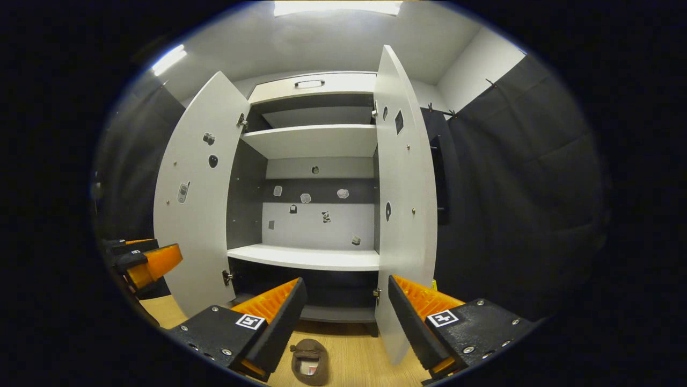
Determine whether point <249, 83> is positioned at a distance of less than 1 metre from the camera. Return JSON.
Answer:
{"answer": false}
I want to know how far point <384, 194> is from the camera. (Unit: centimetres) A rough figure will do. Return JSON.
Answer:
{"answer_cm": 38}
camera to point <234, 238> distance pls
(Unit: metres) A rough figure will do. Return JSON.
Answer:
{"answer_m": 0.50}
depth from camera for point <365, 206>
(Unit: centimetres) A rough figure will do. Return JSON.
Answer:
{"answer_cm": 72}
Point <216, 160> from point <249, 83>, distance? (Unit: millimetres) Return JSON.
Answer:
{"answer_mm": 2049}
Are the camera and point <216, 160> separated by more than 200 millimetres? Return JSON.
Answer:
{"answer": true}
